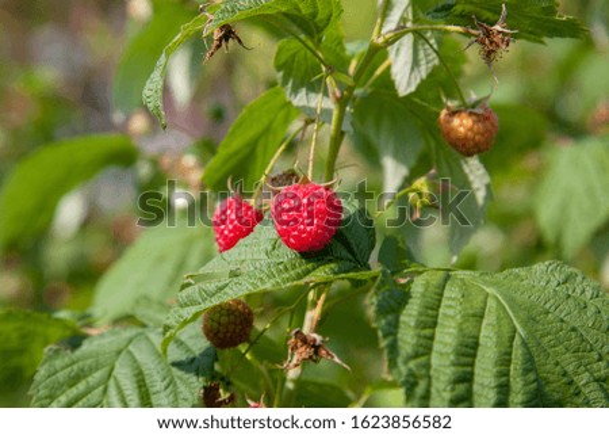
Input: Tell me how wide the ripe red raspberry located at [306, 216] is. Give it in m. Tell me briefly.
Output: About 0.018 m.
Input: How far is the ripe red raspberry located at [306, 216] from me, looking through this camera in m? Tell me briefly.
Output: The depth is 0.350 m.
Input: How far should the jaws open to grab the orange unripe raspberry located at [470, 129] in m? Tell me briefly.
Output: About 0.016 m across.
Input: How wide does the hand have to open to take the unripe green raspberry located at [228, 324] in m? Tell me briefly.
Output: 0.015 m, roughly.
